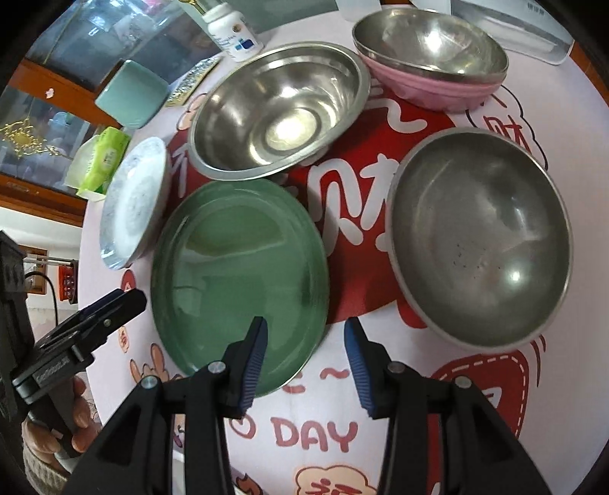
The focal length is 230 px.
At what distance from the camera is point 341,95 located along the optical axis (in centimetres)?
14.3

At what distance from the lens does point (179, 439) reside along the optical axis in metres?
0.191

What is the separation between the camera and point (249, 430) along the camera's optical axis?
0.540ft

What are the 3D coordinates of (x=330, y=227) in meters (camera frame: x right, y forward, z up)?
(0.018, 0.163, 0.025)

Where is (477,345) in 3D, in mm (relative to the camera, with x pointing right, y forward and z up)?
(76, 78, -37)

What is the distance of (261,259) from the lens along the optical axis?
169mm

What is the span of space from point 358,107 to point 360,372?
0.459ft

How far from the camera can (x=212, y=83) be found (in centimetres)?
24.5

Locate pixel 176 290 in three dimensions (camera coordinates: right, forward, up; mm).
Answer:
(-122, 195, -27)

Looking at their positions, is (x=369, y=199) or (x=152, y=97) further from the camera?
(x=152, y=97)

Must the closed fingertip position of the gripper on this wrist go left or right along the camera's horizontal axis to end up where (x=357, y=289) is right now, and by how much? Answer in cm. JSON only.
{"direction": "right", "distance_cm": 3.4}

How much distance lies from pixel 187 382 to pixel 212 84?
361 millimetres

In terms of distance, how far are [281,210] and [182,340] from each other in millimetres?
148

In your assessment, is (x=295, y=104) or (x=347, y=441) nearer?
(x=347, y=441)

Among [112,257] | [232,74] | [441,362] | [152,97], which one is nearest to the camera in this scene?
[441,362]

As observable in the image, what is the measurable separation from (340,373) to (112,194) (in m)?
0.386

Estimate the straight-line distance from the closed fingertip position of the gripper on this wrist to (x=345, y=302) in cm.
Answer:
3.6

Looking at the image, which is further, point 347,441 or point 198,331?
point 198,331

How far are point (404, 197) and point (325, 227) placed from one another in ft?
0.245

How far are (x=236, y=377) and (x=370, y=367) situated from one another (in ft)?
0.162

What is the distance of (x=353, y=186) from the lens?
0.160 m

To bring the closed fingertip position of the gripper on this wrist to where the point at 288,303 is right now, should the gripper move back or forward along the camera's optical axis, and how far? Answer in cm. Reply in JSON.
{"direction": "forward", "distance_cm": 3.0}

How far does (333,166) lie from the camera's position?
0.549 feet

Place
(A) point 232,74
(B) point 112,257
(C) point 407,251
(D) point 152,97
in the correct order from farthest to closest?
(D) point 152,97 → (B) point 112,257 → (A) point 232,74 → (C) point 407,251

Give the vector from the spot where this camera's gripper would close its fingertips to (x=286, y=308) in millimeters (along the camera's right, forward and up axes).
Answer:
(-15, 30, 4)

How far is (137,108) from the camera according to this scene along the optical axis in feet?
0.843

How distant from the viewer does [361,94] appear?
0.114 m
